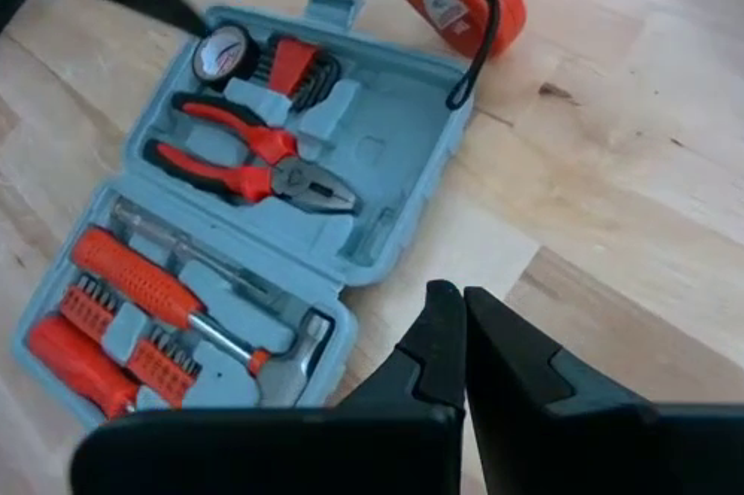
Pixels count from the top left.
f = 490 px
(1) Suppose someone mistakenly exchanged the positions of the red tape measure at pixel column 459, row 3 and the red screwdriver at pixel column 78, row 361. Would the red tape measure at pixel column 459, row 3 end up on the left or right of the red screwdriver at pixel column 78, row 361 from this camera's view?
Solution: left
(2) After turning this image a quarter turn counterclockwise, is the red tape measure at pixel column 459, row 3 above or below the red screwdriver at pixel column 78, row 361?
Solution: above
